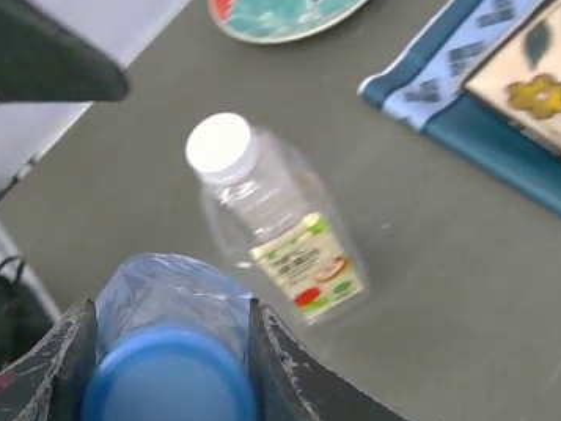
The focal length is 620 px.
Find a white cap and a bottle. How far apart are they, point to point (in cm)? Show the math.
White cap: pixel (222, 148), depth: about 35.5 cm
Bottle: pixel (275, 225), depth: about 38.6 cm
Offset across the image: about 5.6 cm
Depth offset = 38.6 - 35.5 = 3.1 cm
Total distance = sqrt(offset across the image^2 + depth offset^2) = sqrt(5.6^2 + 3.1^2) = 6.4 cm
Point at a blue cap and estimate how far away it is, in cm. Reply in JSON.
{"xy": [170, 406], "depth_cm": 10.8}
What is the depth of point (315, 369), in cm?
10.2
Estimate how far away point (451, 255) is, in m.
0.50
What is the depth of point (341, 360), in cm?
50.4
